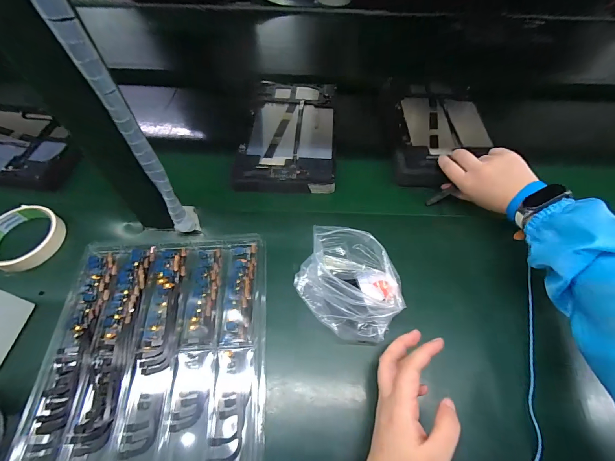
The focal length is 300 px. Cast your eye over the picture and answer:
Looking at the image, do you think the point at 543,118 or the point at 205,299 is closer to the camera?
the point at 205,299

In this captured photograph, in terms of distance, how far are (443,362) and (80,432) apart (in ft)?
1.245

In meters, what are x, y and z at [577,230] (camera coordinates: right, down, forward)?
(0.262, 0.000, 0.292)

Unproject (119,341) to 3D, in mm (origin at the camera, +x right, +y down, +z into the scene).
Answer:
(-202, 119, 322)

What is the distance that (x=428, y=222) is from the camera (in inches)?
16.94

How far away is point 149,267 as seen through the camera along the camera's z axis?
0.370 m

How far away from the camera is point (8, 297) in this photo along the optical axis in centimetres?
32.1

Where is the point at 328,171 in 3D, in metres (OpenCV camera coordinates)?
(0.031, -0.088, 0.447)

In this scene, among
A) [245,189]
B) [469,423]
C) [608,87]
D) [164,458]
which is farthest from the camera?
[608,87]

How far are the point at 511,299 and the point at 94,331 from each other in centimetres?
47.3

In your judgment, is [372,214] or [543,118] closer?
[372,214]

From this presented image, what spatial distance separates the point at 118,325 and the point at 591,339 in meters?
0.475

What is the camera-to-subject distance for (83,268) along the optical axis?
365 mm

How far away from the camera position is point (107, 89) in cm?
24.1

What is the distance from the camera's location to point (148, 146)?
30.2 centimetres

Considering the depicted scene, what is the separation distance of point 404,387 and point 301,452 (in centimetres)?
11.9

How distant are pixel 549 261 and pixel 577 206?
2.55 inches

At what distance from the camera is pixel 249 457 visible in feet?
0.909

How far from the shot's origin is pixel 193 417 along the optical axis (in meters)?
0.294

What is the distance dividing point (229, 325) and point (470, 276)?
305 millimetres

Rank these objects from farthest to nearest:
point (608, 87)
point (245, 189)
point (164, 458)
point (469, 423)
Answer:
point (608, 87)
point (245, 189)
point (469, 423)
point (164, 458)

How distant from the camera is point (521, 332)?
1.099 ft

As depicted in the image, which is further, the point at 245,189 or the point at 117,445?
the point at 245,189
